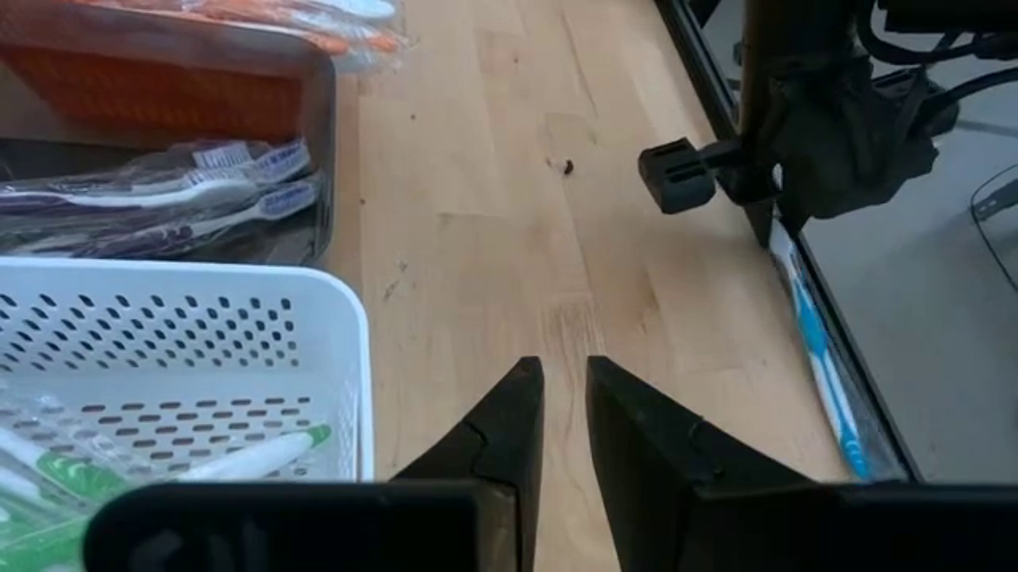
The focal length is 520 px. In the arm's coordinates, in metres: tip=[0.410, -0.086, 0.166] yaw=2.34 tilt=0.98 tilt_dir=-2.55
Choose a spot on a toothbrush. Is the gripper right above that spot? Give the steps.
Toothbrush: at (783, 247)
Spot straight below the gripper: (446, 516)
Offset right in the image: about 0.227 m
Offset up in the image: about 0.187 m
Image right, in the arm's axes = (cos(yaw), sin(yaw)) = (cos(2.34), sin(2.34)) = (-0.696, 0.718)
Image up, in the arm's axes = (-sin(yaw), cos(yaw)) = (-0.718, -0.696)
Move = offset right * image right + offset up * image up = 0.227 * (-0.696, 0.718) + 0.187 * (-0.718, -0.696) = (-0.292, 0.033) m
Target = tip + move = (0.410, -0.086) + (-0.292, 0.033) = (0.118, -0.053) m
Distance to move = sqrt((-0.292)^2 + 0.033^2) = 0.294 m
Lined up (within 0.02 m)? 0.294 >= 0.02, so no
